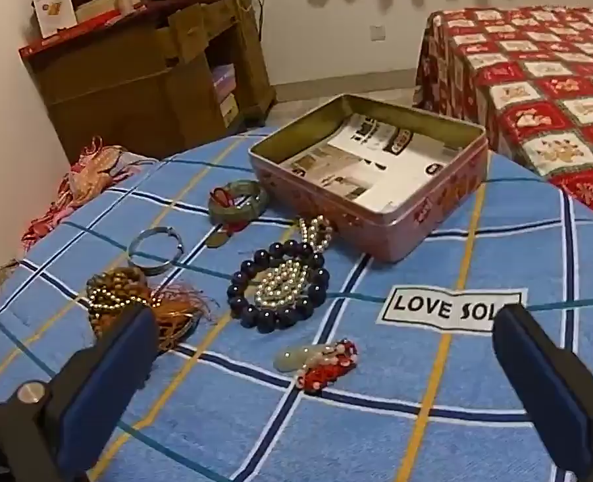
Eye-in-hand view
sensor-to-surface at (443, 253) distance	0.30 m
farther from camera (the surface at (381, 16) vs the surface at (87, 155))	the surface at (381, 16)
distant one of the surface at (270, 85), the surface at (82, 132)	the surface at (270, 85)
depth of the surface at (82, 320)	0.32 m
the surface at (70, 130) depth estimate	1.34 m
